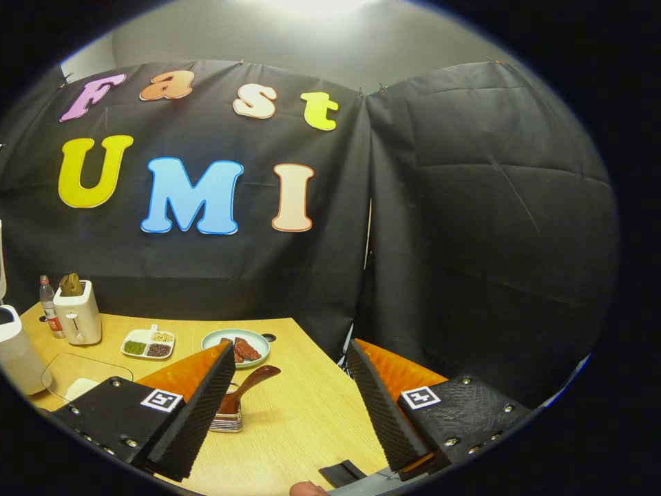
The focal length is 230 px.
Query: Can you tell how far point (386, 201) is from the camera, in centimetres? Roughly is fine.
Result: ~93 centimetres
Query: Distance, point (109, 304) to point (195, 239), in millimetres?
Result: ~454 millimetres
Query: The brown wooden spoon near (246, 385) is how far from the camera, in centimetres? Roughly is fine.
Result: ~26 centimetres
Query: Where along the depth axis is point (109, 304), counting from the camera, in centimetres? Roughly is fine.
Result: ~46 centimetres
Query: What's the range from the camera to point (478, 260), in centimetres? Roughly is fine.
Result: ~62 centimetres
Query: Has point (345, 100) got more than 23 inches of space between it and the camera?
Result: yes
